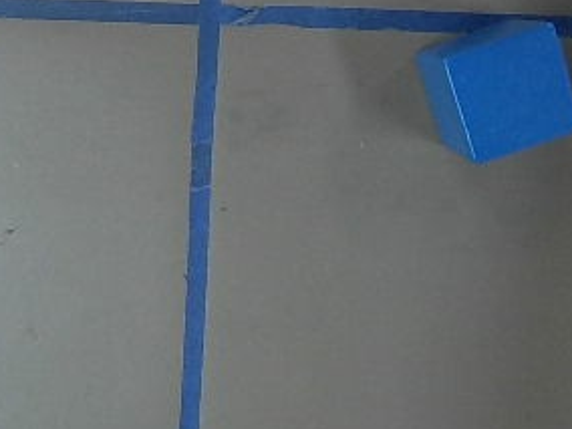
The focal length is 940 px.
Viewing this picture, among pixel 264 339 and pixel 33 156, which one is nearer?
pixel 33 156

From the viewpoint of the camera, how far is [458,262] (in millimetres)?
478

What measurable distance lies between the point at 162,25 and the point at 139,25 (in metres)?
0.010

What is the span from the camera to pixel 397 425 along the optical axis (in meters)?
0.494

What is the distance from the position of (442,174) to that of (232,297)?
0.118 meters

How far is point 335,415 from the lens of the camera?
489 millimetres

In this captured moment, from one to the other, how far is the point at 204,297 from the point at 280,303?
0.125ft

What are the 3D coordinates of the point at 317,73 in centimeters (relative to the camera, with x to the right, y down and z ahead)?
(1.5, -6.7, 44.9)

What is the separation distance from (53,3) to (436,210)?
0.689ft

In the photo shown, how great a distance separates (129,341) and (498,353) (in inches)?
7.28

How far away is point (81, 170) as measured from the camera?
0.447 metres

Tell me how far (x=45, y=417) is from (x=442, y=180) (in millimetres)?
232

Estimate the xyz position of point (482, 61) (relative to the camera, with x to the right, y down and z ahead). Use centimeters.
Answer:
(8.3, -6.5, 40.7)

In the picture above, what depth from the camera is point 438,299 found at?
481 mm

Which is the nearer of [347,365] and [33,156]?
[33,156]

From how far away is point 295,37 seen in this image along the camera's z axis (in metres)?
0.444

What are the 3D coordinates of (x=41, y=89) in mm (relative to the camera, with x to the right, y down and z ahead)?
(-116, -60, 436)

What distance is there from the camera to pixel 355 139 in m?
0.458

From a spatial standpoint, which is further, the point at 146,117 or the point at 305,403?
the point at 305,403

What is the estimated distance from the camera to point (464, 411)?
1.627 ft

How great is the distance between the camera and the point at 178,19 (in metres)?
0.436
